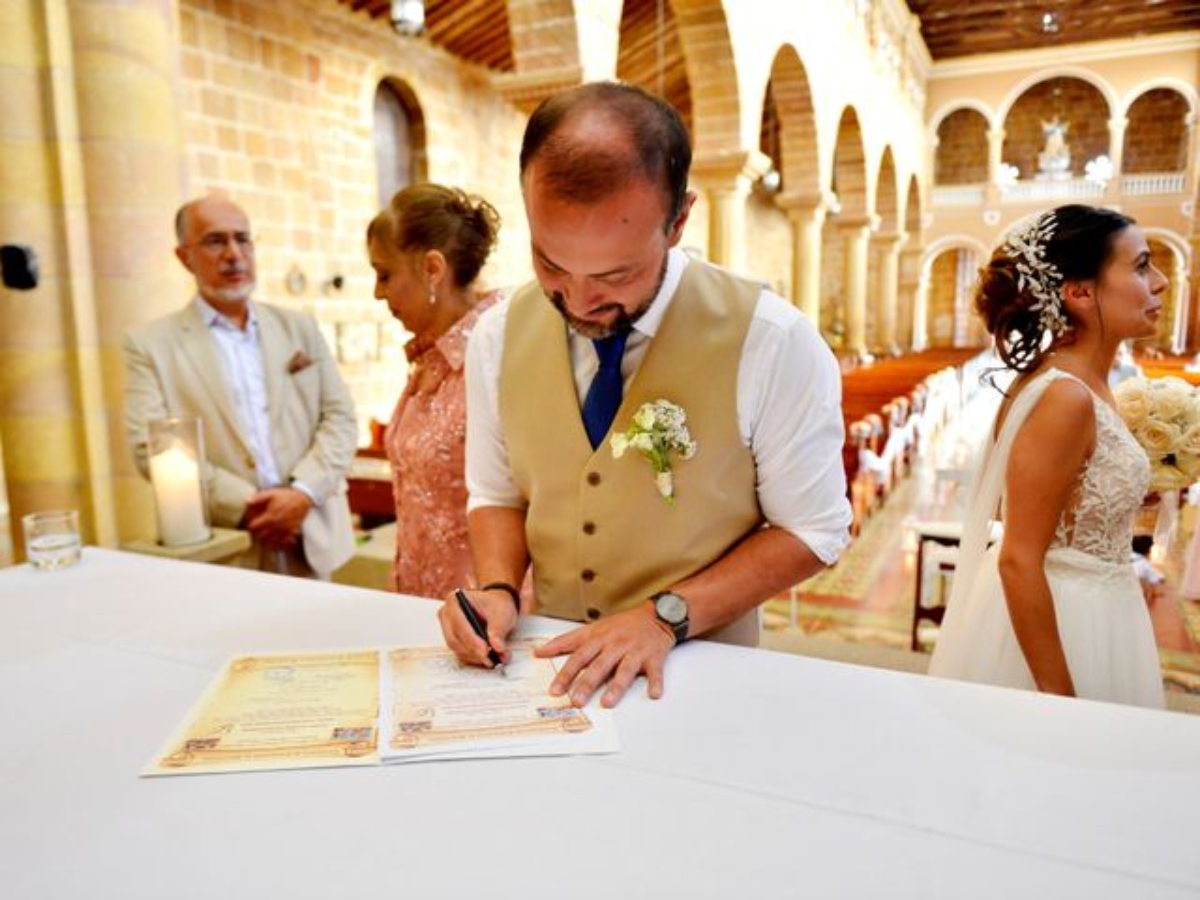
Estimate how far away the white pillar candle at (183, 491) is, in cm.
221.5
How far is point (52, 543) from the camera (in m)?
1.770
